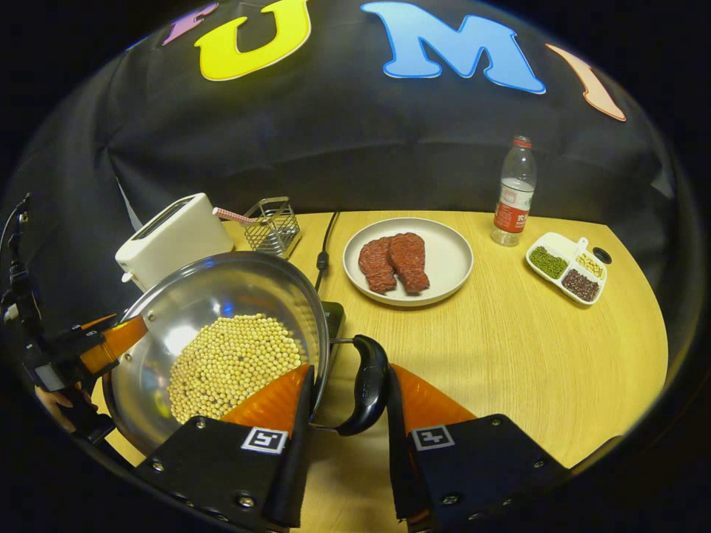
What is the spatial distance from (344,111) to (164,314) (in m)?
0.47

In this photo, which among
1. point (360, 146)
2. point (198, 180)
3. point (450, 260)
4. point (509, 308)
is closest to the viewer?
point (509, 308)

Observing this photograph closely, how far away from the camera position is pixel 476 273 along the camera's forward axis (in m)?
0.34

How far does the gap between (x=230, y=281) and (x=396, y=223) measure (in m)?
0.32

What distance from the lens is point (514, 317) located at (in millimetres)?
262

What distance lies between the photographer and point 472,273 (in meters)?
0.34

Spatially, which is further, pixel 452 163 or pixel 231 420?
pixel 452 163

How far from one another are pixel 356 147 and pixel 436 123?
0.17 m

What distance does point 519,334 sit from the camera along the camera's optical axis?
24.1 cm

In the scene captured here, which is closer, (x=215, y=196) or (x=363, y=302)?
(x=363, y=302)

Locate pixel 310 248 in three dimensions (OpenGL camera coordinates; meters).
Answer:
(-0.083, 0.038, -0.436)

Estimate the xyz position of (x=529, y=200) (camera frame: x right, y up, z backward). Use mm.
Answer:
(287, 125, -302)

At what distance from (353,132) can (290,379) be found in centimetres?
46.7

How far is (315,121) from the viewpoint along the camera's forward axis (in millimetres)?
390

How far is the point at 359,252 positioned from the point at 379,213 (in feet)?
0.53

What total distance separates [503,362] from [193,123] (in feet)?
2.55

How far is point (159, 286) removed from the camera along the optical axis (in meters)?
0.19

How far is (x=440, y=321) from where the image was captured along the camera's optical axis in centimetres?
28.5

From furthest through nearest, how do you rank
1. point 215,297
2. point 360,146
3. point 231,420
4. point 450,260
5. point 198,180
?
point 198,180
point 360,146
point 450,260
point 215,297
point 231,420

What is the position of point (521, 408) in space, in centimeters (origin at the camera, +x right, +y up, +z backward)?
(18.4, -17.1, -16.5)

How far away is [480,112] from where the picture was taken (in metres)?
0.32

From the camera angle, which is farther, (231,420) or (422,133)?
(422,133)

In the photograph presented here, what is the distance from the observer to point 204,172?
469 mm
